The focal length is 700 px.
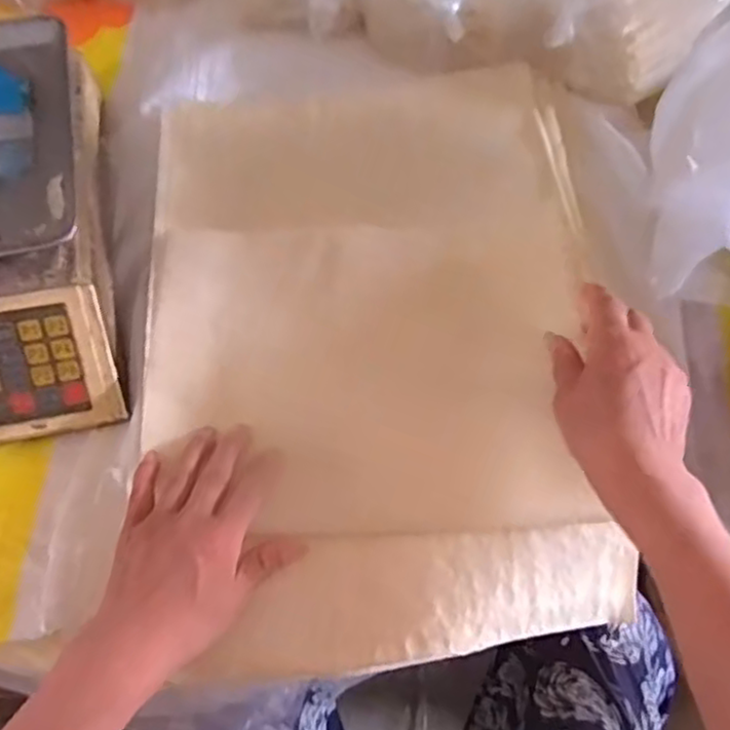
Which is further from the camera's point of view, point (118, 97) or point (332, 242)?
point (118, 97)

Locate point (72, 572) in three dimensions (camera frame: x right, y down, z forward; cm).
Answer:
(-18.8, 13.5, 44.3)

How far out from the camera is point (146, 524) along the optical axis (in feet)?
1.344

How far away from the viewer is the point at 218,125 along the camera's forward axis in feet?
1.992

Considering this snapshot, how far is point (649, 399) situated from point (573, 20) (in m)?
0.345

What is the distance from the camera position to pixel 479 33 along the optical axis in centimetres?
61.1

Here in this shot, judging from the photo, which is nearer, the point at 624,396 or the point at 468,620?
the point at 624,396

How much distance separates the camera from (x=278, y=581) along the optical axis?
0.425m

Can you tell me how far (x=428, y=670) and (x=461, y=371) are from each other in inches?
22.04

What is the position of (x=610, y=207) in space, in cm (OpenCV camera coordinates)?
(18.9, -11.9, 54.1)

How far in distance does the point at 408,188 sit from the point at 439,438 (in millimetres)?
209

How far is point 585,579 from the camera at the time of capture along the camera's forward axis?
0.445 m

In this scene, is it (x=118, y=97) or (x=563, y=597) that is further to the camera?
(x=118, y=97)

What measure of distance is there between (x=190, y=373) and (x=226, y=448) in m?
0.066

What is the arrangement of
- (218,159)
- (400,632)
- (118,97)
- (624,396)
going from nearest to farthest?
1. (624,396)
2. (400,632)
3. (218,159)
4. (118,97)

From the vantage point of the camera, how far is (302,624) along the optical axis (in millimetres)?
421

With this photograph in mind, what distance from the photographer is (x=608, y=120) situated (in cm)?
59.0

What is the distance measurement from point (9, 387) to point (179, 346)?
117 mm

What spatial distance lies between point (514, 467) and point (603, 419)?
0.088m

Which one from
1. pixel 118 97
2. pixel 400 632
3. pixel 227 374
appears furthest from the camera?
pixel 118 97

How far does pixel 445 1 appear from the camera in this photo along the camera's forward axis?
1.906ft

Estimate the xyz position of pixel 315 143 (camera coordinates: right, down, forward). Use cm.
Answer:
(-4.1, -18.2, 59.0)

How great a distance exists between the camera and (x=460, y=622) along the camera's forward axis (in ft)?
1.390
